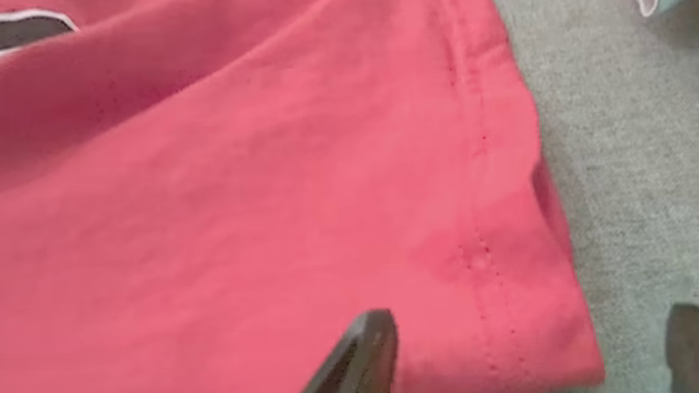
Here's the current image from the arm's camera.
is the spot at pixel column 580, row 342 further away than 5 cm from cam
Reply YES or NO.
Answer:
YES
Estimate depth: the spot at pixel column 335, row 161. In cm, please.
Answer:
Maybe 15.9 cm.
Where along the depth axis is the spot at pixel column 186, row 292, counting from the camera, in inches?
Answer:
About 5.6 in from the camera.
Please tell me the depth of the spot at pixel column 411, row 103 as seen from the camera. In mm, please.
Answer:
168 mm, roughly.
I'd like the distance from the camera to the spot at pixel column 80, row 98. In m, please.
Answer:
The camera is 0.188 m from the spot at pixel column 80, row 98.
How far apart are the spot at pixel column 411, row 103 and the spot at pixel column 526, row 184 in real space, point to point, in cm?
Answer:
~4.9 cm
